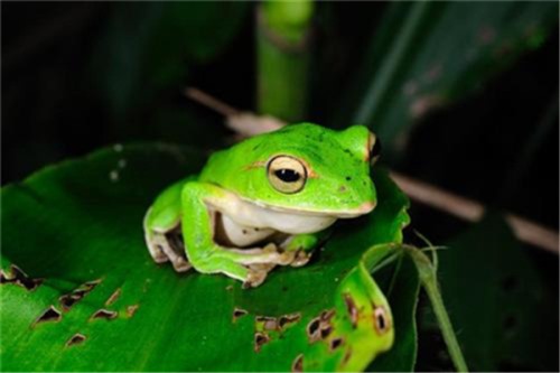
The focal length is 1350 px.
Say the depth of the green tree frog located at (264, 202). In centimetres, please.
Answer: In camera coordinates, the green tree frog located at (264, 202) has a depth of 27.5 cm.
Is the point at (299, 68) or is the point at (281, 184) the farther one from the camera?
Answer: In terms of distance to the camera, between the point at (299, 68) and the point at (281, 184) the larger belongs to the point at (299, 68).
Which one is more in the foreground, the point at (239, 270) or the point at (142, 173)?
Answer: Checking the point at (239, 270) against the point at (142, 173), the one with less depth is the point at (239, 270).
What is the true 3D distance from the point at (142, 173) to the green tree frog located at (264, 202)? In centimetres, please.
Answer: The straight-line distance between the point at (142, 173) and the green tree frog located at (264, 202) is 5.8 cm.
